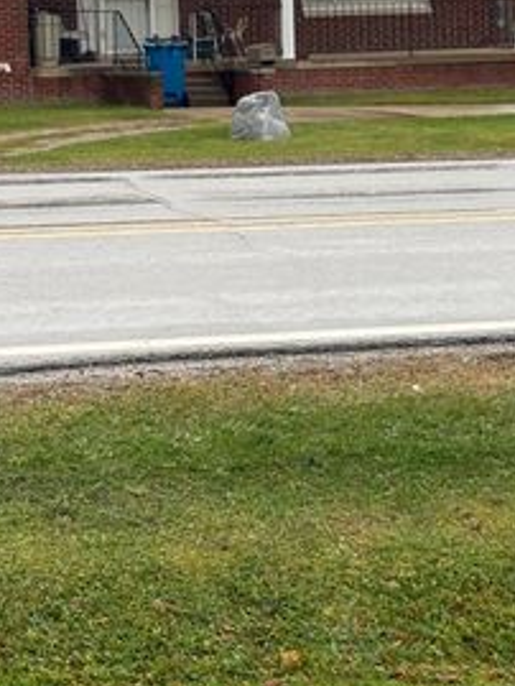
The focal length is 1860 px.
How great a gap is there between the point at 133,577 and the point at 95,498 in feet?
2.08

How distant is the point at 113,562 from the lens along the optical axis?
6186 millimetres

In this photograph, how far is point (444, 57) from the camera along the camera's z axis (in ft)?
102

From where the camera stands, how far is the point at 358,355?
8519 millimetres

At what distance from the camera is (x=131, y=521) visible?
650 cm

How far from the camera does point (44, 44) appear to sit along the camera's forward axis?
29.8 metres

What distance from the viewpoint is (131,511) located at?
6.57 metres

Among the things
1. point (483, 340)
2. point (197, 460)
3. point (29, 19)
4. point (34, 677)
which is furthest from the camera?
point (29, 19)

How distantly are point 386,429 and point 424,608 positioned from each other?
1.30 meters

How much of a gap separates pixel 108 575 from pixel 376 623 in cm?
89

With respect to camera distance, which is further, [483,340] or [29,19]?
[29,19]

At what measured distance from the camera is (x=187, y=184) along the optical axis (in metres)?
17.1

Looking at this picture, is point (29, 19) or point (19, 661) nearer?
point (19, 661)

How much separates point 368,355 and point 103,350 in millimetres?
1257

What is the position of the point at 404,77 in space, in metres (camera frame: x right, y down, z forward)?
(2.44, -4.42, 30.79)

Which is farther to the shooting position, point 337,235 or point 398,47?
point 398,47

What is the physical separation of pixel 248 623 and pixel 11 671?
0.76 metres

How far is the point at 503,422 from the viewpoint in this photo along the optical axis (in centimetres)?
730

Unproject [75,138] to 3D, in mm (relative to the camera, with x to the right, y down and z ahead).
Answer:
(-2199, -2465, 22506)

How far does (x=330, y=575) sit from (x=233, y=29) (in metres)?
25.8

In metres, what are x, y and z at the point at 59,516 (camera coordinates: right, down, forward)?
(-0.69, 0.60, 6.56)

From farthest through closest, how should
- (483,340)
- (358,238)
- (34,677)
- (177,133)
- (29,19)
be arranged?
(29,19) → (177,133) → (358,238) → (483,340) → (34,677)

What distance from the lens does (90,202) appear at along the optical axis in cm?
1558
